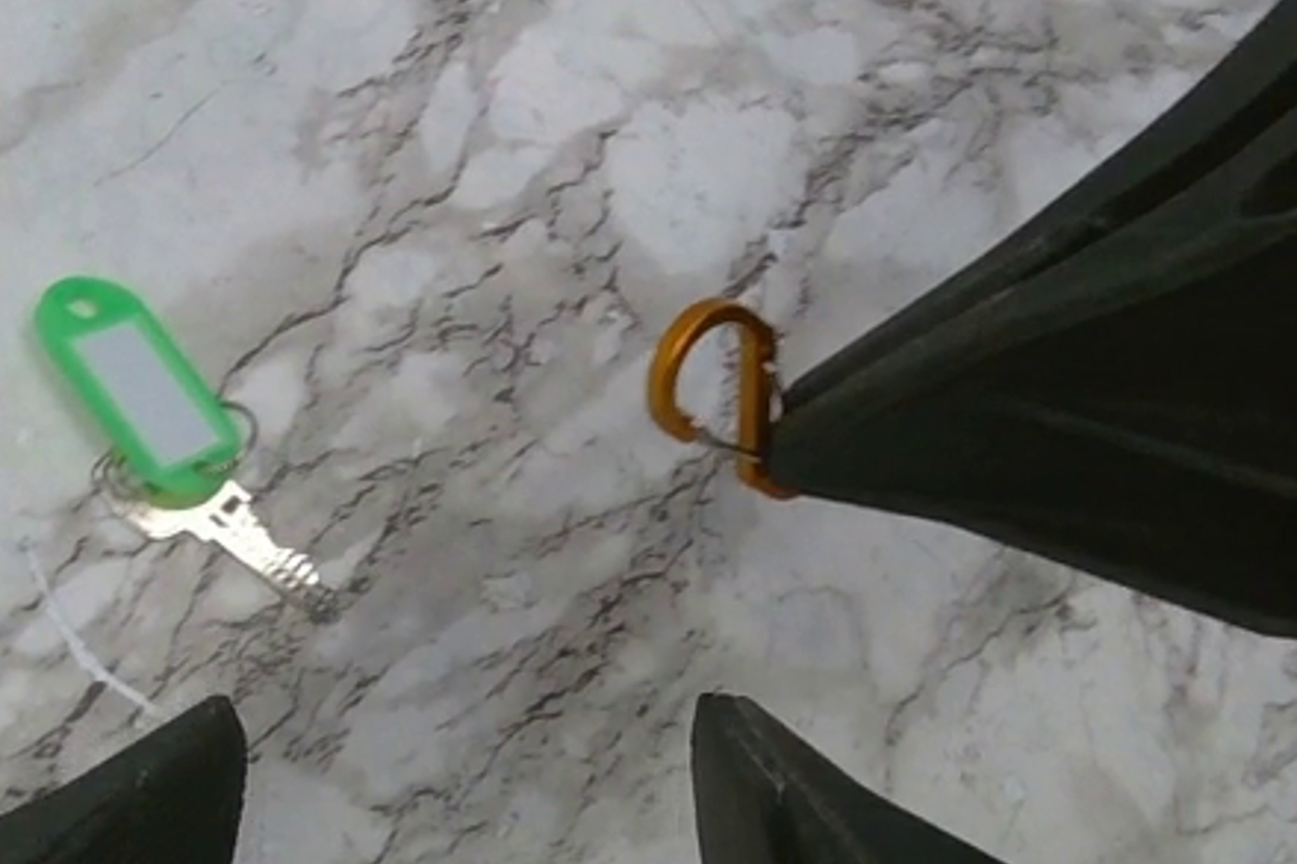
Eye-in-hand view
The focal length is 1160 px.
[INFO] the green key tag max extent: 0.05 m
